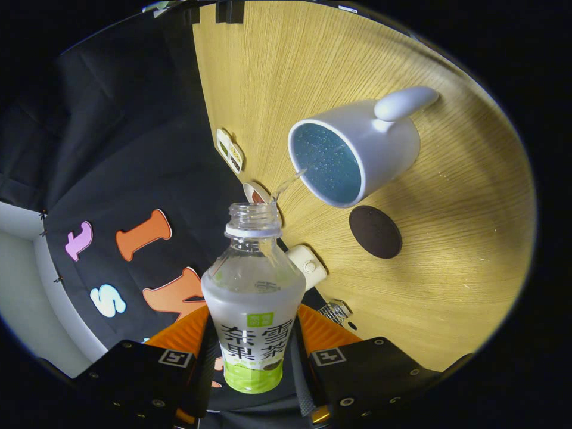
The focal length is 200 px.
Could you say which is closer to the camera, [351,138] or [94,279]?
[351,138]

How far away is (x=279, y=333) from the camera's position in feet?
0.33

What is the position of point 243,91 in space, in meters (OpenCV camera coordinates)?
(-0.077, -0.307, 0.336)

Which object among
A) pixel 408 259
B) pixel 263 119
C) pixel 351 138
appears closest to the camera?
pixel 351 138

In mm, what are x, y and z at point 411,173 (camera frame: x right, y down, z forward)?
(138, -51, 176)

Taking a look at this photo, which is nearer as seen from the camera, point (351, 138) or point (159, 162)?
point (351, 138)

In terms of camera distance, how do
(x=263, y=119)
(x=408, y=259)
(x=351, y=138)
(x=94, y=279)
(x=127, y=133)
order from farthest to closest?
(x=127, y=133), (x=94, y=279), (x=263, y=119), (x=408, y=259), (x=351, y=138)

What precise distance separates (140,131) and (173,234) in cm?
76.0

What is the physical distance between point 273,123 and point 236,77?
164mm

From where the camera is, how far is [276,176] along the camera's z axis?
0.49 meters

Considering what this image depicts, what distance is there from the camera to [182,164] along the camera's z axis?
0.82m

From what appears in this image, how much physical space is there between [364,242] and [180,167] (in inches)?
34.22

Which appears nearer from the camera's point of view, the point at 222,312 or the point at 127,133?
the point at 222,312

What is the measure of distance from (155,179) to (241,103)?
2.228ft

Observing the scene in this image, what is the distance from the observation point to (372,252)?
12.00 inches

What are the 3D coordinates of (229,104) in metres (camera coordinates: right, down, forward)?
(-0.134, -0.340, 0.428)

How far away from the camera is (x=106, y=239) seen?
66.5 cm

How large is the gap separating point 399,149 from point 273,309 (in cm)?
14.9

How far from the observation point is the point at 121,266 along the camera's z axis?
0.65 metres

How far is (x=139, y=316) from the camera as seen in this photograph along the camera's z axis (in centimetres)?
59.7

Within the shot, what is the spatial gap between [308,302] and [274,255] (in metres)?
0.78

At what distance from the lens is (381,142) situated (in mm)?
114

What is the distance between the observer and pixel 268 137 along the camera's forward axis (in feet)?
1.30
